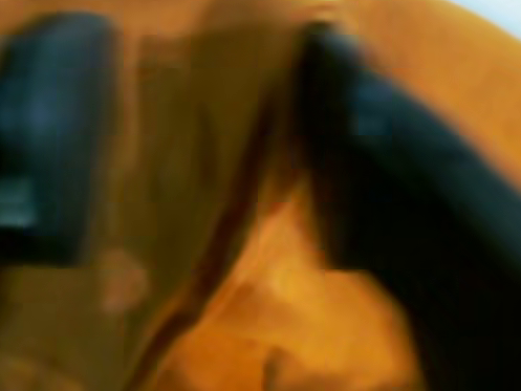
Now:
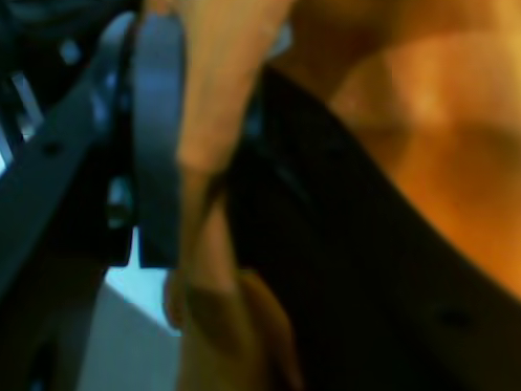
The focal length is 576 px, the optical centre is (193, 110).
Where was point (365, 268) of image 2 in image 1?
on the gripper
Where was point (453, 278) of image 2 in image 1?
on the gripper
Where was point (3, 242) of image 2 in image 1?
on the gripper
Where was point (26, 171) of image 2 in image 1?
on the gripper
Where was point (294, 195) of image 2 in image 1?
on the gripper
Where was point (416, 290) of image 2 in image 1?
on the gripper
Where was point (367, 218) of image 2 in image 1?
on the gripper
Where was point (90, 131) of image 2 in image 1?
on the gripper
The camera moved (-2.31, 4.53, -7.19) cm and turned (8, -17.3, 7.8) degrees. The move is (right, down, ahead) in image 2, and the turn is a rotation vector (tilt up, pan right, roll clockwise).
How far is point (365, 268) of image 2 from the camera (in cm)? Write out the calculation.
Match in image 1: it moves with the camera, so can't triangulate
Estimated depth ≈ 6.3 cm
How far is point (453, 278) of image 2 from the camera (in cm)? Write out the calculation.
Match in image 1: it moves with the camera, so can't triangulate
Estimated depth ≈ 6.2 cm
